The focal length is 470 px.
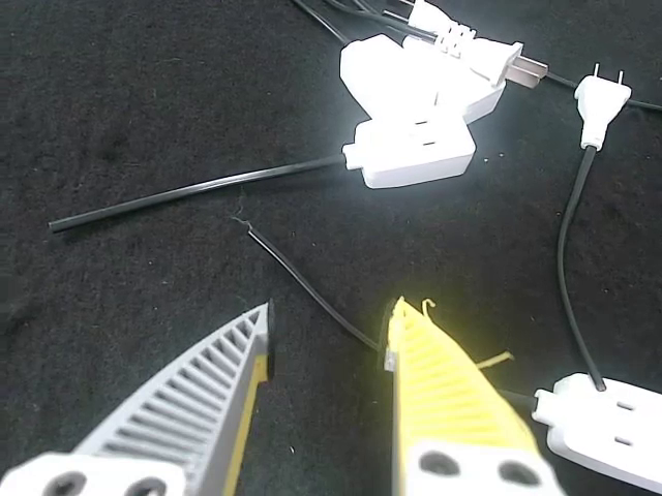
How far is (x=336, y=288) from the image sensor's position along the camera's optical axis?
0.197m

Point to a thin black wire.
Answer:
(311, 290)

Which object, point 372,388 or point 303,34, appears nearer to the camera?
point 372,388

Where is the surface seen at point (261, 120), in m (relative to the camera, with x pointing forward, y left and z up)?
(0.237, 0.029, 0.061)

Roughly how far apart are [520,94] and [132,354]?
0.225 m

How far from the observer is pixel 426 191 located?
0.220 meters

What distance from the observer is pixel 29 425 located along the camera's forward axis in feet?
0.553

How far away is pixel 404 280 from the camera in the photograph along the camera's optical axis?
0.199 m

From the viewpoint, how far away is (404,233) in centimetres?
21.0

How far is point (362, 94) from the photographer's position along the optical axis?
23.6 centimetres

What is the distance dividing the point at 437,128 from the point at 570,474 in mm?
146

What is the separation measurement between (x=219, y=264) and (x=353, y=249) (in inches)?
2.27

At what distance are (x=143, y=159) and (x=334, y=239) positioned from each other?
0.099m

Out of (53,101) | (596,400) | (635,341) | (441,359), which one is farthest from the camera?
(53,101)

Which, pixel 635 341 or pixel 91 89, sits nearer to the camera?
pixel 635 341

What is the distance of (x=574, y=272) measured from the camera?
203 millimetres

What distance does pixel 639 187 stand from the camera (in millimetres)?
224

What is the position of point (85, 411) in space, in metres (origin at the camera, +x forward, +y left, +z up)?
(0.172, 0.085, -0.062)
